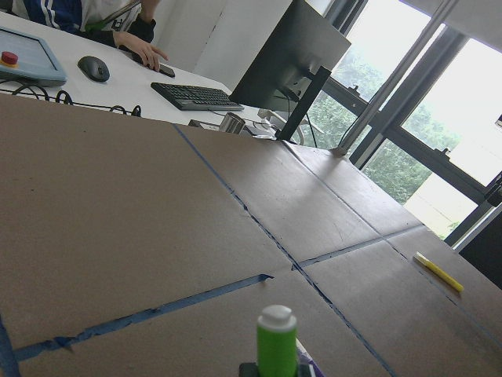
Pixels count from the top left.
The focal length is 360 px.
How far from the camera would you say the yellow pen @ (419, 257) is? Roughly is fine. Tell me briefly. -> The yellow pen @ (419, 257) appears at a camera distance of 90 cm.
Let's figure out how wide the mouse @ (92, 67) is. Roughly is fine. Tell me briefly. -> For the mouse @ (92, 67), the width is 8 cm.
